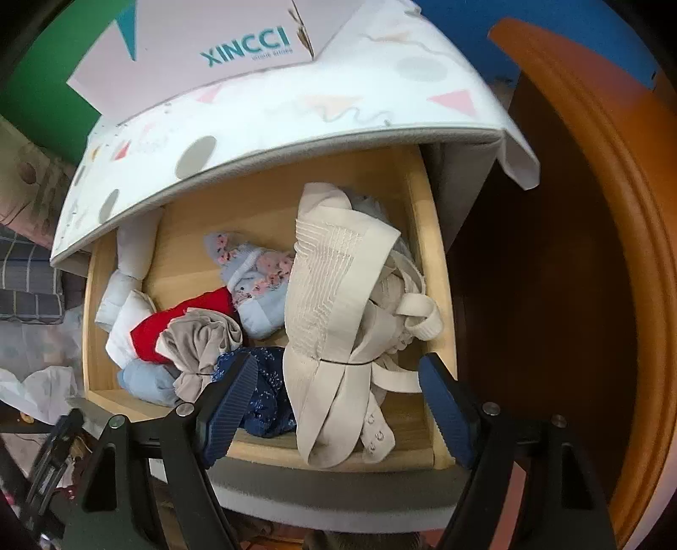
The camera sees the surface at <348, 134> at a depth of 11 cm.
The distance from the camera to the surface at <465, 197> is 18 cm.
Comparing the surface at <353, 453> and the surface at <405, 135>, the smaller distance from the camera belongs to the surface at <405, 135>.
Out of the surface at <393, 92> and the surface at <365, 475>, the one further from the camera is the surface at <365, 475>.
